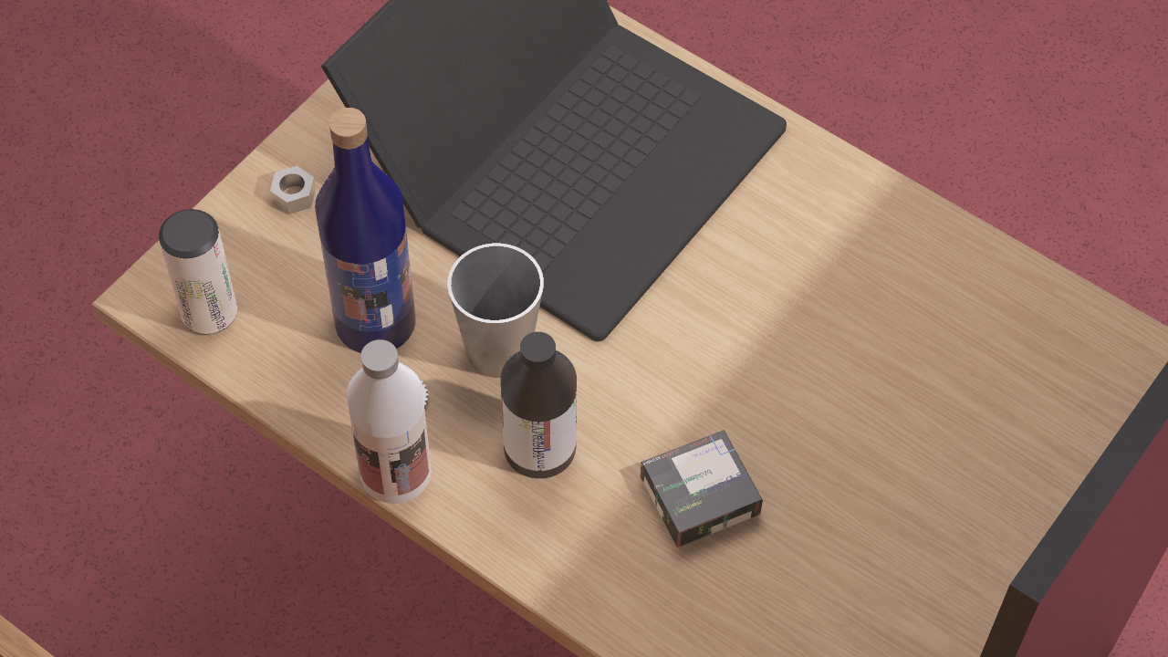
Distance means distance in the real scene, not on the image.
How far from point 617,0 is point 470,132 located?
103.5 centimetres

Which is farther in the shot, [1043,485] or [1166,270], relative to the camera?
[1166,270]

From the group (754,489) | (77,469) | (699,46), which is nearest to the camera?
(754,489)

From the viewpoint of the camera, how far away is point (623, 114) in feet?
6.865

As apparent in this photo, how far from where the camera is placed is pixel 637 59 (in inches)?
83.87

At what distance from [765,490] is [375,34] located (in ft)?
1.802

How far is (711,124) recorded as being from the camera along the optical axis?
2088 mm

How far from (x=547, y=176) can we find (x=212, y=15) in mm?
1114

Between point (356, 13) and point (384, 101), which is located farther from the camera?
point (356, 13)

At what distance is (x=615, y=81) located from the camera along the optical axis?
2116 millimetres

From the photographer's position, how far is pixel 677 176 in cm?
205.3

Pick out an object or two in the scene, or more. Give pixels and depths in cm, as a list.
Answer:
- cup (495, 297): 193.9 cm
- laptop (549, 140): 207.5 cm

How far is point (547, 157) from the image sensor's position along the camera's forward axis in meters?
2.063

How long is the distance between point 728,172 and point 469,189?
253mm

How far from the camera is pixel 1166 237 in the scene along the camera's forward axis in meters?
2.809

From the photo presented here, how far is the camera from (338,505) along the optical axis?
2.584 m

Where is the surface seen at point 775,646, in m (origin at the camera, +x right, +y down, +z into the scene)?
(0.164, 0.272, 1.801)

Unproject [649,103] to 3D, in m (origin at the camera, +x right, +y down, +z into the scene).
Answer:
(0.065, -0.225, 2.102)
